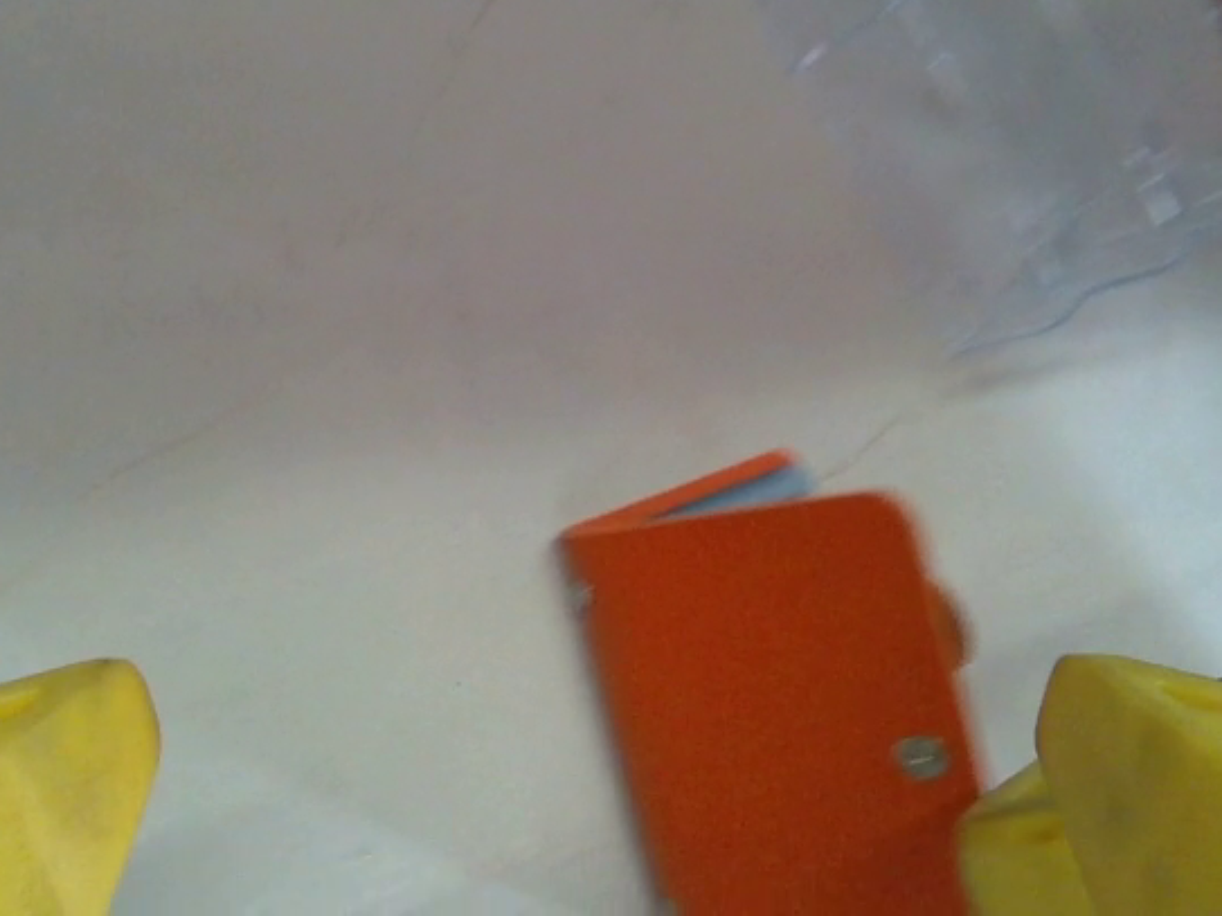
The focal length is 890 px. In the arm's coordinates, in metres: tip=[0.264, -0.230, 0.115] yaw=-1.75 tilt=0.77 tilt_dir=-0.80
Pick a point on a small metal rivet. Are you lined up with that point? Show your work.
Small metal rivet: pixel (921, 757)
Spot straight below the gripper: (358, 616)
Offset right in the image ~ 0.083 m
Offset up in the image ~ -0.024 m
Image right, in the arm's axes = (cos(yaw), sin(yaw)) = (cos(-1.75), sin(-1.75)) = (-0.178, -0.984)
Image up, in the arm's axes = (-sin(yaw), cos(yaw)) = (0.984, -0.178)
Move = offset right * image right + offset up * image up = 0.083 * (-0.178, -0.984) + (-0.024) * (0.984, -0.178) = (-0.038, -0.077) m
Target = tip + move = (0.264, -0.230) + (-0.038, -0.077) = (0.226, -0.307) m
Length of the move = sqrt((-0.038)**2 + (-0.077)**2) = 0.086 m
Lined up (within 0.02 m)? 0.086 >= 0.02, so no
